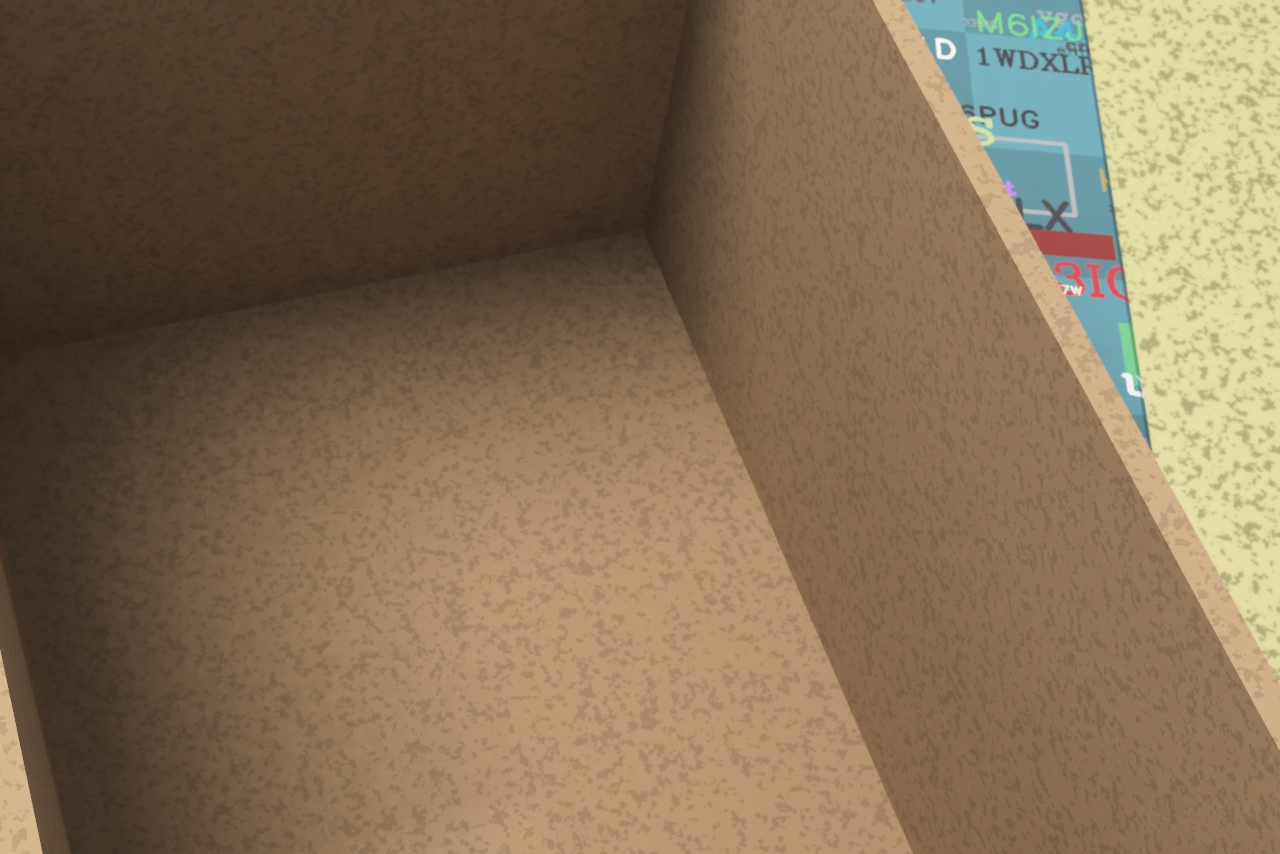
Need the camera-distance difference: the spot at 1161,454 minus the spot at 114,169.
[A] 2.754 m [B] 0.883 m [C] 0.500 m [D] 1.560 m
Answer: [B]
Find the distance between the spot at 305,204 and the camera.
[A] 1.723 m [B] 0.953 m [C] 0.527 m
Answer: [C]
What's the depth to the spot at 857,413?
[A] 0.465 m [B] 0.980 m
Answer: [A]
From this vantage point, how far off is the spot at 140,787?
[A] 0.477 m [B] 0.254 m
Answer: [A]
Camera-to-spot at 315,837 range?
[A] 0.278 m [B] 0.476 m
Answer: [B]
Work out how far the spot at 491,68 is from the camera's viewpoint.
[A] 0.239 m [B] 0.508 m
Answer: [B]
